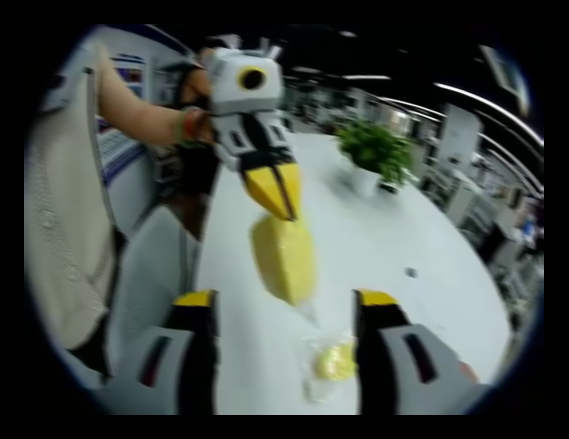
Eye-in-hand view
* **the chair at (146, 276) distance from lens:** 25.3cm
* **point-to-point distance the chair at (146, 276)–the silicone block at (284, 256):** 32.2cm
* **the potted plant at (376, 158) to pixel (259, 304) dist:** 63.0cm
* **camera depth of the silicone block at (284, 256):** 14.4cm
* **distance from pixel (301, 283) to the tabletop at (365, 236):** 45.2cm
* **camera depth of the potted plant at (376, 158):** 57.4cm
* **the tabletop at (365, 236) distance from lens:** 52.2cm
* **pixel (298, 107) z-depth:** 501.6cm
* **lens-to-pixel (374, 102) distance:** 407.5cm
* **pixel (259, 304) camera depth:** 33.5cm
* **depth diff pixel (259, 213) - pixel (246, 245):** 11.3cm
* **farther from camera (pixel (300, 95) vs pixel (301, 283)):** pixel (300, 95)
